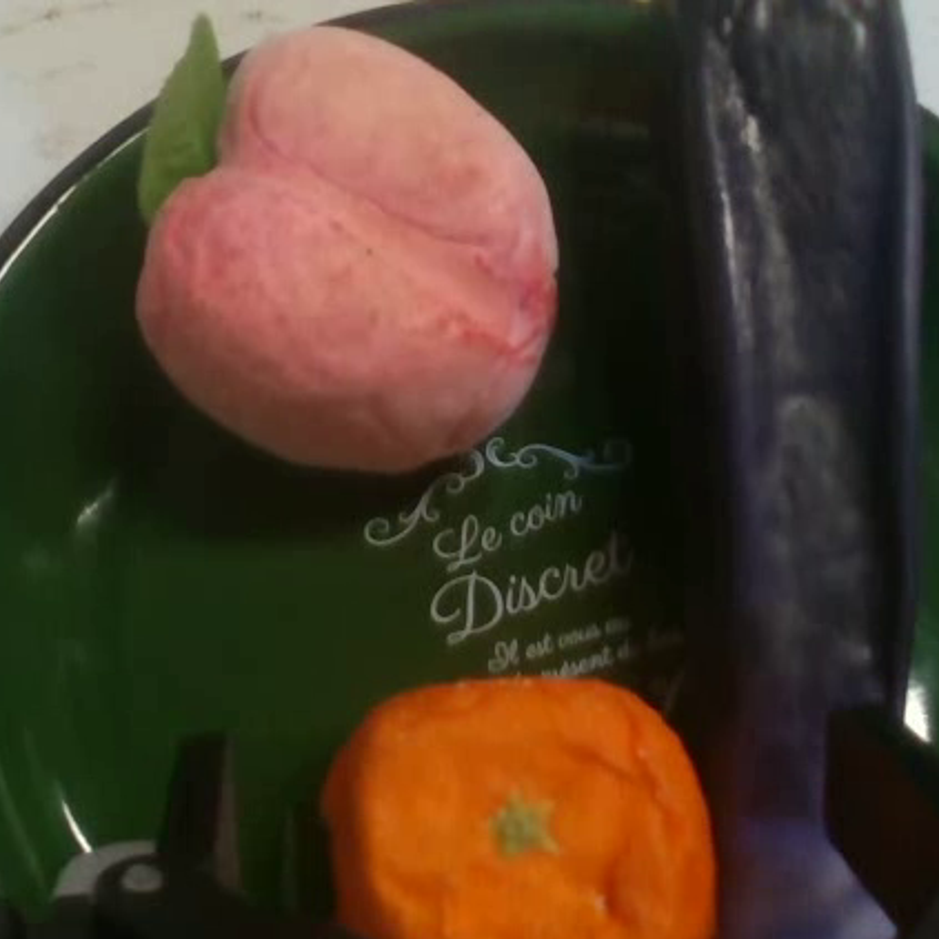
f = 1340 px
For someone opposite the camera, to bring the peach closer to the dark purple eggplant, should I say move it to your right or left?
Answer: left
From the camera's perspective, is 'to the right of the peach' a wrong description of where the dark purple eggplant is?
Answer: no
